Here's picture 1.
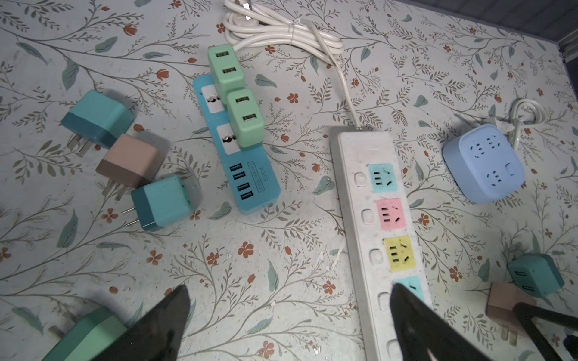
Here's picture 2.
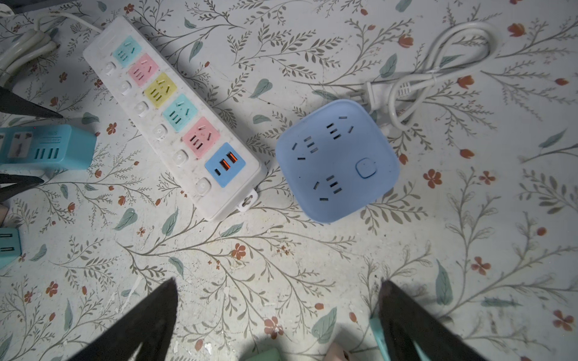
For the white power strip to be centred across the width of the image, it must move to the right.
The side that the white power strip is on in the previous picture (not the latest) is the right.
